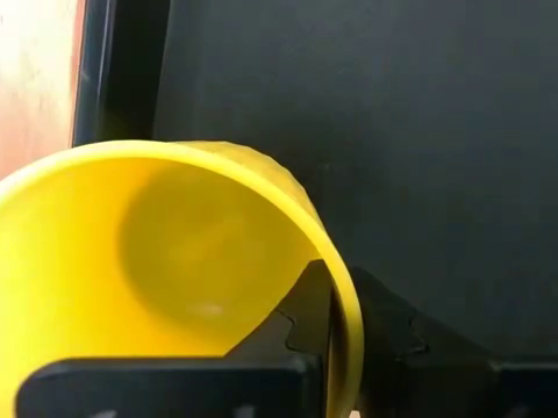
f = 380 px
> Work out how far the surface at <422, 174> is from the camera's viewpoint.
The surface at <422, 174> sits about 7.2 in away.
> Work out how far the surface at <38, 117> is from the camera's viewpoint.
The surface at <38, 117> sits about 7.1 in away.
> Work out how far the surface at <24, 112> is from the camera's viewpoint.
The surface at <24, 112> sits about 7.1 in away.
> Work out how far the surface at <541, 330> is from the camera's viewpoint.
The surface at <541, 330> sits about 7.8 in away.
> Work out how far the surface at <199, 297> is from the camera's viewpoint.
The surface at <199, 297> sits about 5.5 in away.
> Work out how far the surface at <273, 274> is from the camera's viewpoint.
The surface at <273, 274> sits about 5.6 in away.
